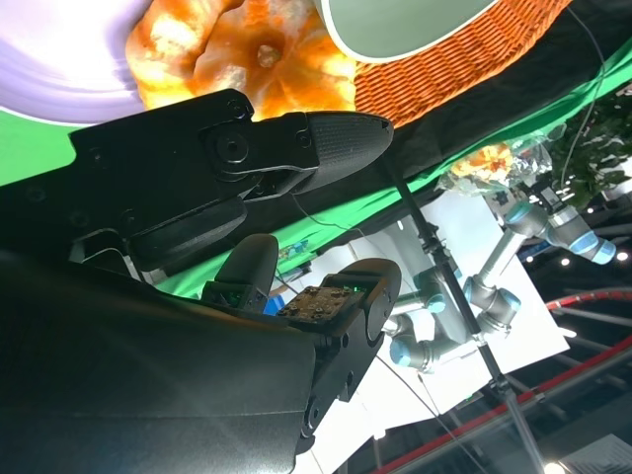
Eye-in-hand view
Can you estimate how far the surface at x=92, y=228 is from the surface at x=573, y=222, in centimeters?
The distance is about 134.0 centimeters.
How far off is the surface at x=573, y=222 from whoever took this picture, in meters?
The surface at x=573, y=222 sits about 1.143 meters away.
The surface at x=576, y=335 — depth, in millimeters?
4606 millimeters or so.
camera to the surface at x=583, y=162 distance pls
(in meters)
Somewhere near 3.782 meters.
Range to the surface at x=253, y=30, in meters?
Around 0.259 meters.
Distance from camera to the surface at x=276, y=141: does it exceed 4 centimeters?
yes
